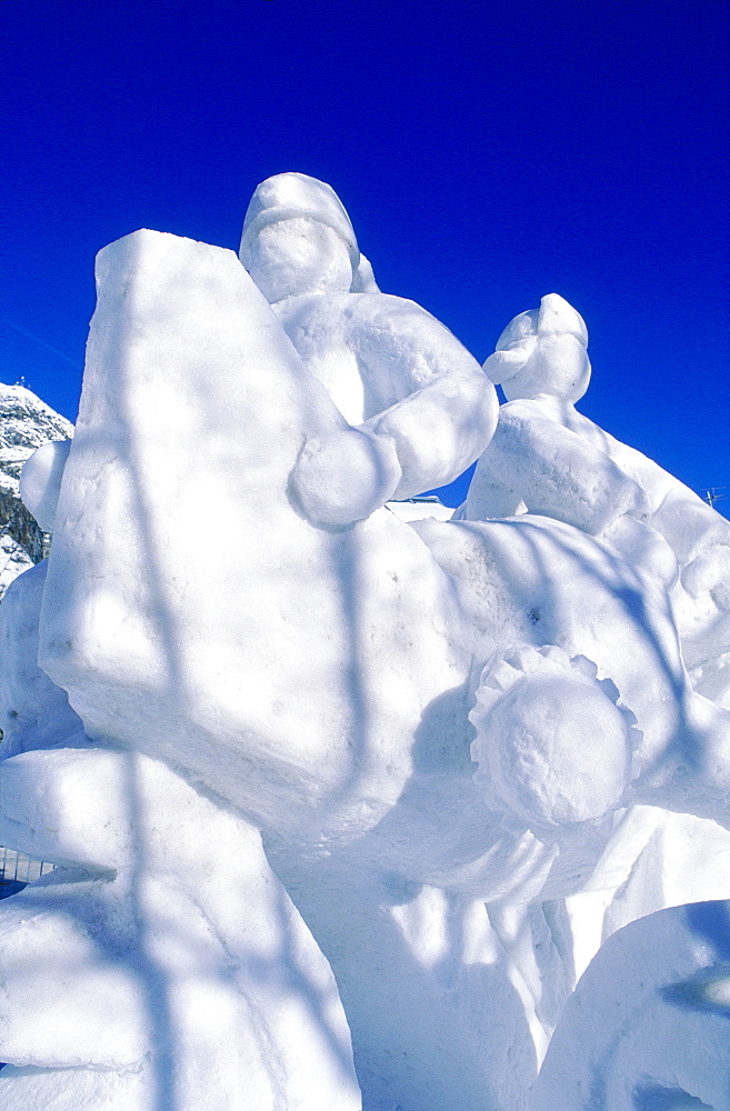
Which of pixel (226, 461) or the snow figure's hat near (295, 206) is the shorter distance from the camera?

Pixel (226, 461)

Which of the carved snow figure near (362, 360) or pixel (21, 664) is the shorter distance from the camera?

Pixel (21, 664)

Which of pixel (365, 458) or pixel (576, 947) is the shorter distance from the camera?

Pixel (365, 458)

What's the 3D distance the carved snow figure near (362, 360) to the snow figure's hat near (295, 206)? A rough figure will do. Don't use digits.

Sixty-eight centimetres

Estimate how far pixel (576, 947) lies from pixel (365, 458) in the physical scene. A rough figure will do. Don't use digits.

One hundred ninety-nine centimetres

